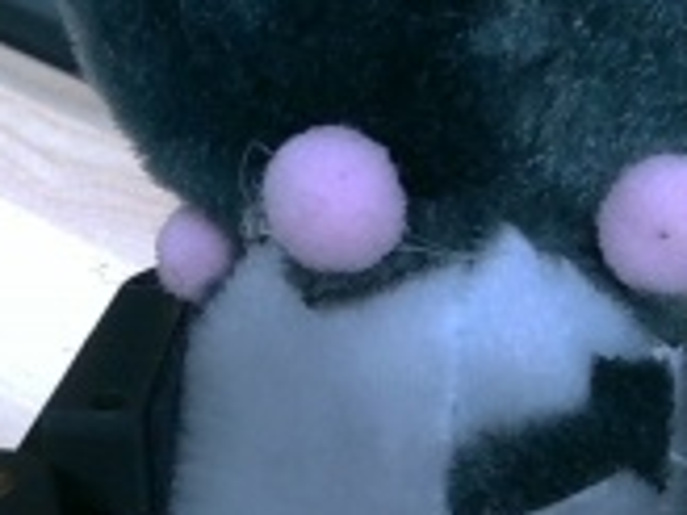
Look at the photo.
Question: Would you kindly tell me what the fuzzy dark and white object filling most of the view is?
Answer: It appears to be a plush toy.

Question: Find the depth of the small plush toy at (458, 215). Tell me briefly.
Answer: Looks like 6.9 cm.

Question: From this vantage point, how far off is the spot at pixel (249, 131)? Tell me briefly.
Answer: Estimated at 7.4 cm.

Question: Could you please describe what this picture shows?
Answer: It is a blurry close-up of dark and white plush fabric with round pink balls along it, next to a black object and a pale wooden surface.

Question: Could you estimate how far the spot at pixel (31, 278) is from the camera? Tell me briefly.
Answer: Looks like 28.9 cm.

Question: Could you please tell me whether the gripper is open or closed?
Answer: It isn't clear from this view.

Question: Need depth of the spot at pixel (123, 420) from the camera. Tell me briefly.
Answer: 7.1 cm from the camera.

